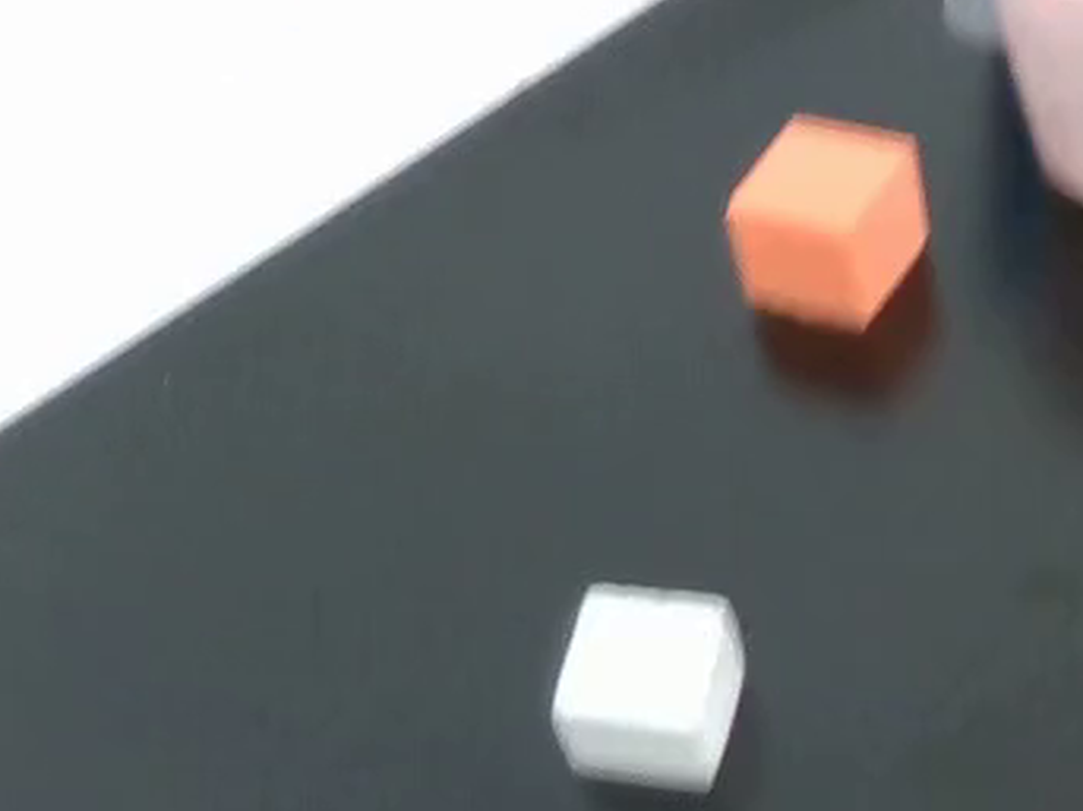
In reality, the orange cube is 0.057m wide.
